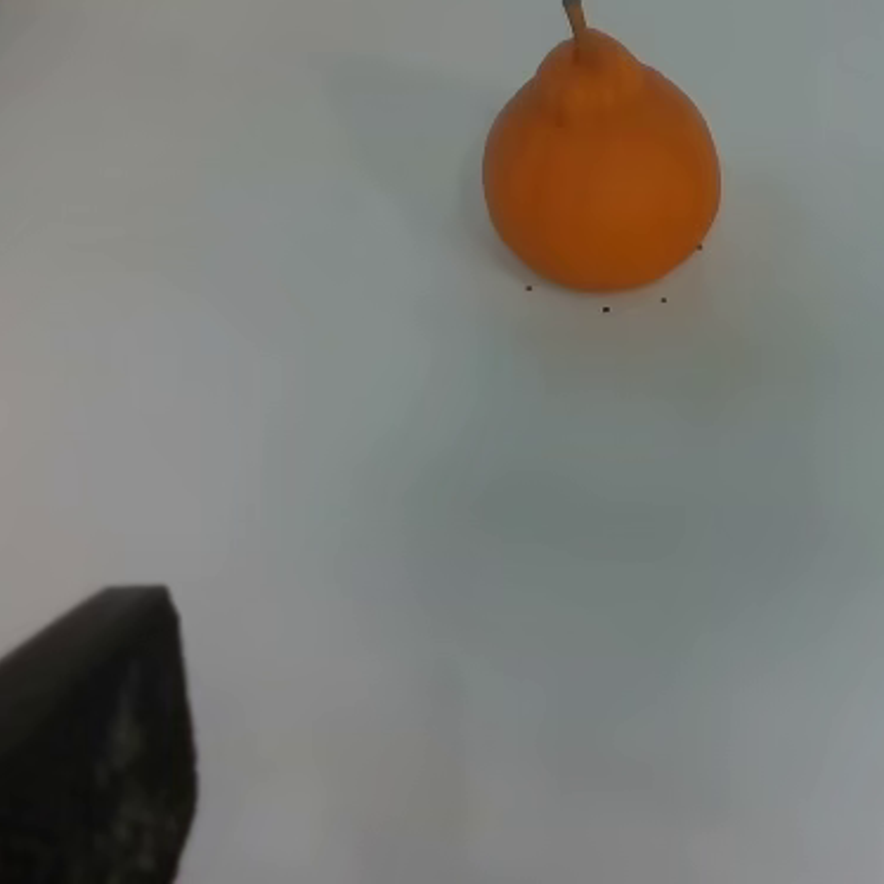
**What's the spacing between the jaw tips and the orange? Reply in plain English.**
The orange sits 30.9cm from the gripper's fingertips.

